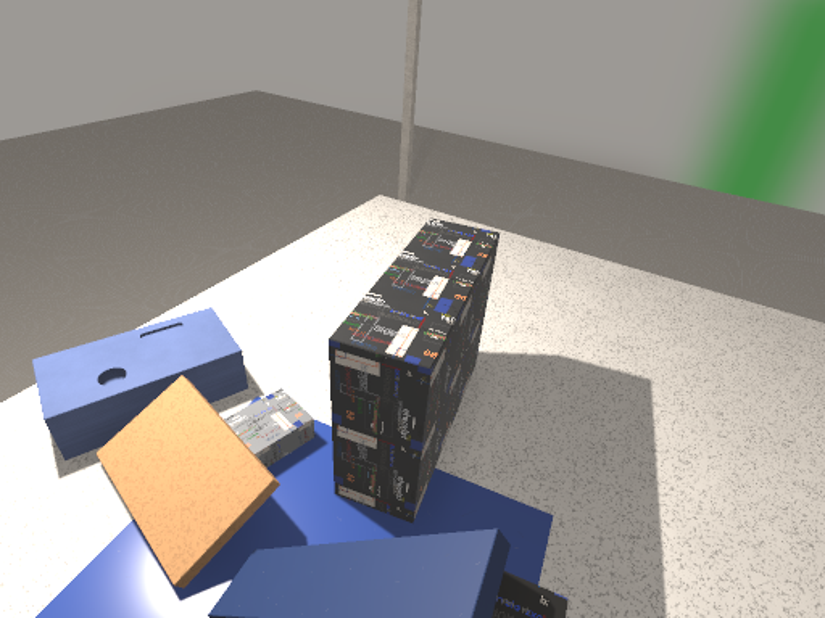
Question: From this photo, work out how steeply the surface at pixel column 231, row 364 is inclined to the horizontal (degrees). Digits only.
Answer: 89

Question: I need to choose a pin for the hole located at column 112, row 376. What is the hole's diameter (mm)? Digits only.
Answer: 25

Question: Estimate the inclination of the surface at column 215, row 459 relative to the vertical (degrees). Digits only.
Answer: 64

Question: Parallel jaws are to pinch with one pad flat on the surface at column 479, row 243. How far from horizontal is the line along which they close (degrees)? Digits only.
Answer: 90

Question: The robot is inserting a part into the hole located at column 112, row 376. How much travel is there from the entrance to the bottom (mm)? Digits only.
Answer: 12

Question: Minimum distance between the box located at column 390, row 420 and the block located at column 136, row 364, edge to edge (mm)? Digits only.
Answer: 152

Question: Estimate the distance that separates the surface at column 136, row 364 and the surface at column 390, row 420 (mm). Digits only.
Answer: 291

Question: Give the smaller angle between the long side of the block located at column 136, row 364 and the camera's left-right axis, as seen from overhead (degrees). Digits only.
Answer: 37

